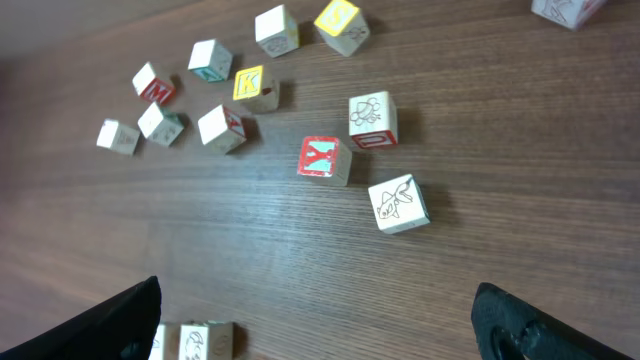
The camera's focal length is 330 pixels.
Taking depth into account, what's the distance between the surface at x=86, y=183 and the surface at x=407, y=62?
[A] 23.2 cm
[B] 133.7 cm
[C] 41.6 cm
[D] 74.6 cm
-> C
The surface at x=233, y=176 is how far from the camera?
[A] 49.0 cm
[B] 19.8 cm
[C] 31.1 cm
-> C
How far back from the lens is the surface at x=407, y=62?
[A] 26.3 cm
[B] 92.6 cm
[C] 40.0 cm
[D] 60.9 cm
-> A
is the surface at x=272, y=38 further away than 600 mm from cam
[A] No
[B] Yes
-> A
